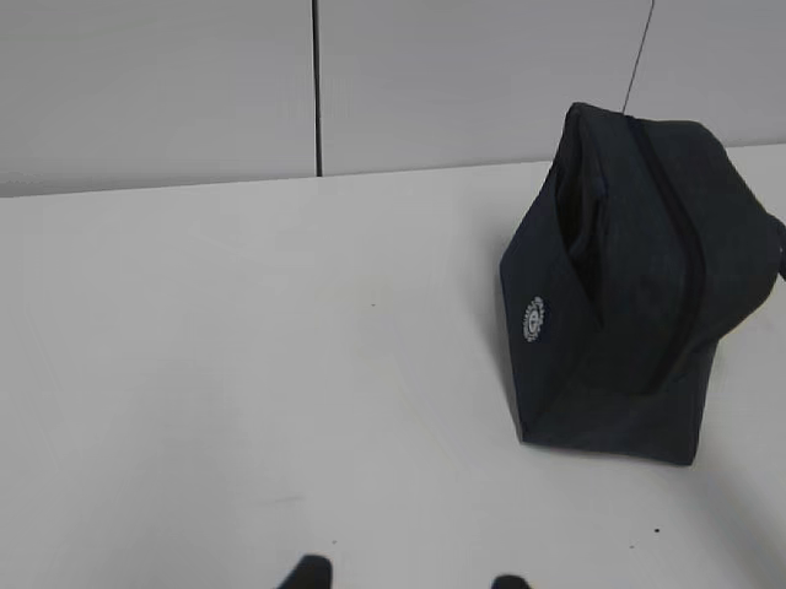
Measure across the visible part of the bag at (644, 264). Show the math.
True size: about 26.2 cm
Edge pixels: (562, 447), (705, 130)
Size in the image = sqrt((705 - 562)^2 + (447 - 130)^2) = 348 px
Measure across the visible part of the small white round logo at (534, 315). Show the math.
True size: about 3.4 cm
Edge pixels: (534, 300), (534, 341)
Size in the image = 341 - 300 = 41 px
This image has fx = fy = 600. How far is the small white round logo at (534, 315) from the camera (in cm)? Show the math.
Distance = focal length * true size / size in the image = 600 * 3.4 / 41 = 49.8 cm
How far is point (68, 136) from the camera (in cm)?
69.5
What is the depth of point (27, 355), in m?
0.530
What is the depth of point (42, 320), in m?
0.565
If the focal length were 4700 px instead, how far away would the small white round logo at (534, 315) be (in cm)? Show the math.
Distance = focal length * true size / size in the image = 4700 * 3.4 / 41 = 389.8 cm
